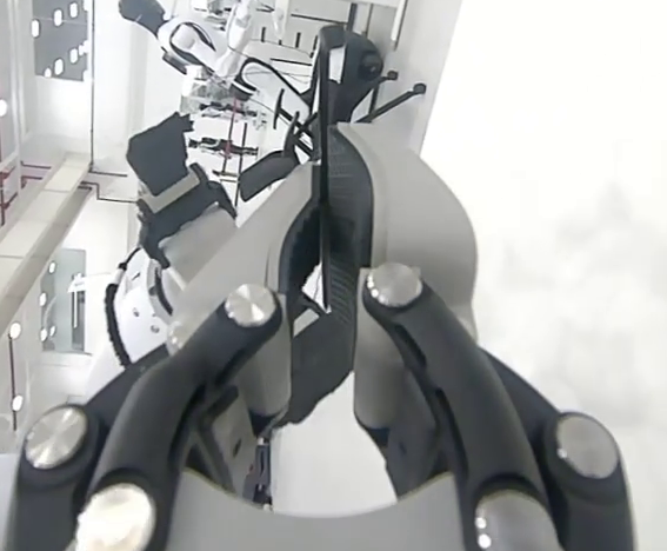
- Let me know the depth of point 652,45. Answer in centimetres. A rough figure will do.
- 25 centimetres.
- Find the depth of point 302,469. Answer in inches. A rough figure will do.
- 147 inches.
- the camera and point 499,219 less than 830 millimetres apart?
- Yes.
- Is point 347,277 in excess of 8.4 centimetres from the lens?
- Yes.
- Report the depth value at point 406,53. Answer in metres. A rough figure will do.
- 2.43 metres.
